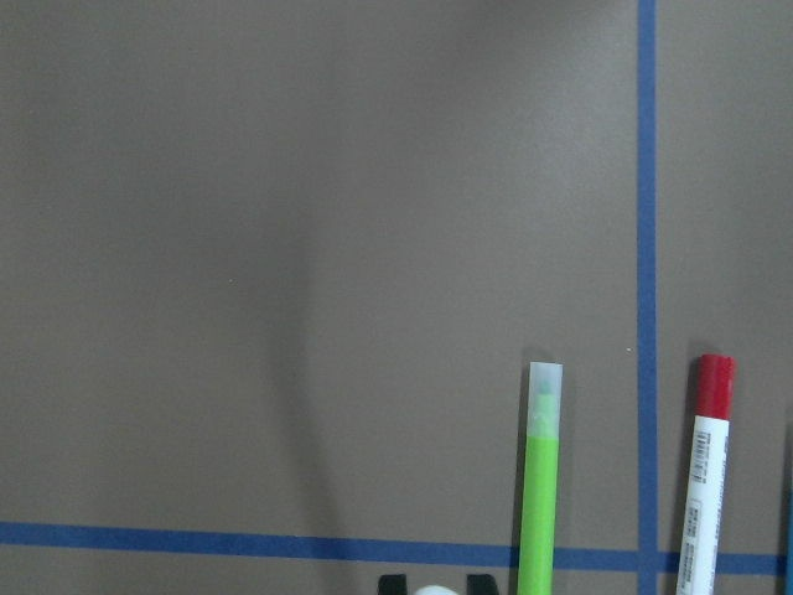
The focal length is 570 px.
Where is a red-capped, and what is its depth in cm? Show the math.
Position in the image: (716, 368)
Opposite edges: (711, 416), (718, 355)
Size in the image = √((718 − 711)² + (416 − 355)²) = 61 px
True size ≈ 3.1 cm
Depth = focal length × true size ÷ size in the image = 570 × 3.1 ÷ 61 = 29.0 cm
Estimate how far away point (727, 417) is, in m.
0.28
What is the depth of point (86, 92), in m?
0.28
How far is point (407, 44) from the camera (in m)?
0.30
